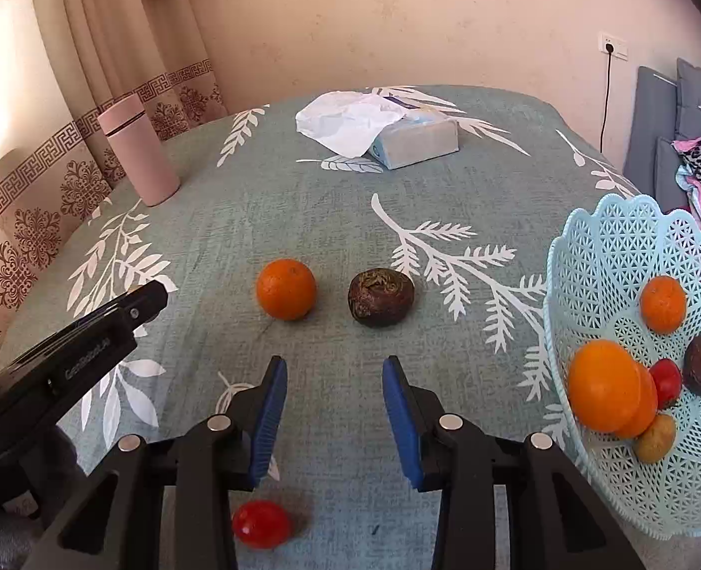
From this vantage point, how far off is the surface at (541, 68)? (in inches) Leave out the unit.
28.8
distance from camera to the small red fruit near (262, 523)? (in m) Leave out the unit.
0.101
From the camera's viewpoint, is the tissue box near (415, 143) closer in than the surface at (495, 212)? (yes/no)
No.
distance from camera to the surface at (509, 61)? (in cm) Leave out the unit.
74.2
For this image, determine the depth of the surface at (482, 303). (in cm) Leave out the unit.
18.2
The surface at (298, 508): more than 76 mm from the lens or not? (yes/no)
Yes.
